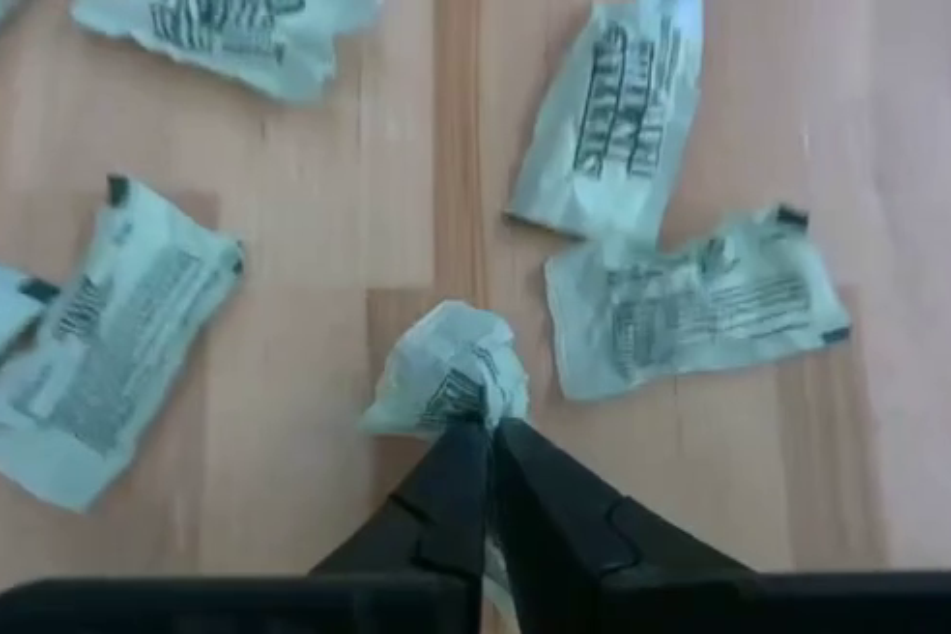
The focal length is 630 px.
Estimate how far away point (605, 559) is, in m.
0.063
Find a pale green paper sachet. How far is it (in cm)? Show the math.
Pixel: (723, 306)
Edges: (554, 330), (826, 269)
Span in the image = sqrt((826 - 554)**2 + (330 - 269)**2) = 279 px
Real span ~ 5.6 cm
Distance from the camera = focal length * real span / span in the image = 630 * 5.6 / 279 = 12.6 cm
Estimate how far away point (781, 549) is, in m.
0.119
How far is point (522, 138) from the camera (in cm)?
13.2
